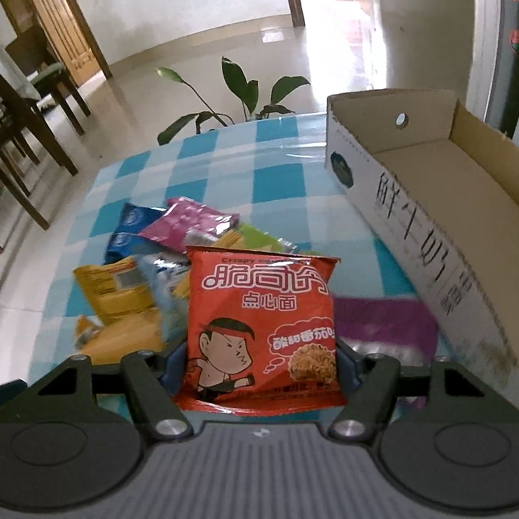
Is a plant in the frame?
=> yes
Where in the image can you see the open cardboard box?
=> (474, 219)
